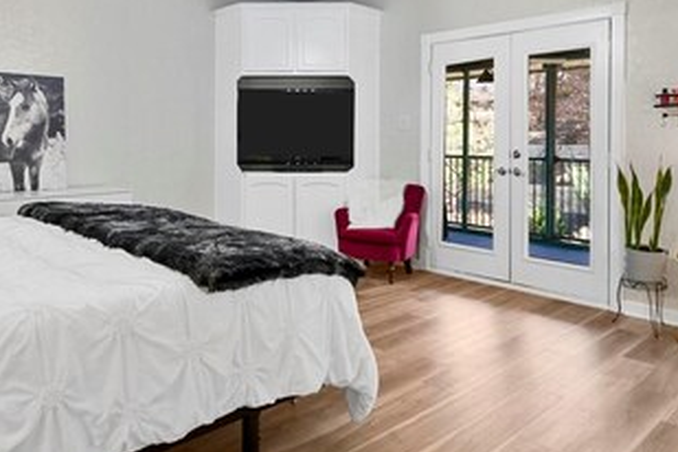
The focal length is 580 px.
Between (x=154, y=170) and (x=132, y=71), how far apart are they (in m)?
0.88

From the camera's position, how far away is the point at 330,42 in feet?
16.7

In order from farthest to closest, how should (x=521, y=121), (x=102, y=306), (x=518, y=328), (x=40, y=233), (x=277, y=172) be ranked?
(x=277, y=172) > (x=521, y=121) > (x=518, y=328) > (x=40, y=233) > (x=102, y=306)

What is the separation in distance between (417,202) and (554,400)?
2.38 metres

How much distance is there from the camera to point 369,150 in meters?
5.37

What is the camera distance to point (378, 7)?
17.3 ft

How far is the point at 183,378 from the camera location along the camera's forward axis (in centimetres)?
183

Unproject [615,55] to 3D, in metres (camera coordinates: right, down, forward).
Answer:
(1.90, -1.20, 3.94)

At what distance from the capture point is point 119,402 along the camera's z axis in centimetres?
170

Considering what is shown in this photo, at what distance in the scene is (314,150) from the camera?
211 inches

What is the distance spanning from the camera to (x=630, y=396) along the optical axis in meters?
2.83

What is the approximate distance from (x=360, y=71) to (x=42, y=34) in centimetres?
270

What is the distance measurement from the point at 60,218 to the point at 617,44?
12.1ft

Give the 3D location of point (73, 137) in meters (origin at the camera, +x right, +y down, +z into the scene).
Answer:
(-2.14, -0.73, 4.49)

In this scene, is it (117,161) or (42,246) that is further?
(117,161)

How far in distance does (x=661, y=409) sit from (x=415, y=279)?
7.87 ft

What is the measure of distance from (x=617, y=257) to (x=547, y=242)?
1.74 feet

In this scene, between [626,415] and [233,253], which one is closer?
[233,253]

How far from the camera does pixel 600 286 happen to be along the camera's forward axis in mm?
4253

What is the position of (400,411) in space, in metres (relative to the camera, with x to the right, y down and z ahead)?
(0.25, 0.76, 2.63)

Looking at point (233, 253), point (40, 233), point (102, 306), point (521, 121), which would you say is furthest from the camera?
point (521, 121)

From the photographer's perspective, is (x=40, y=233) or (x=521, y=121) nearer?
(x=40, y=233)

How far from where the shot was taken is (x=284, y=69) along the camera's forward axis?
16.7 feet
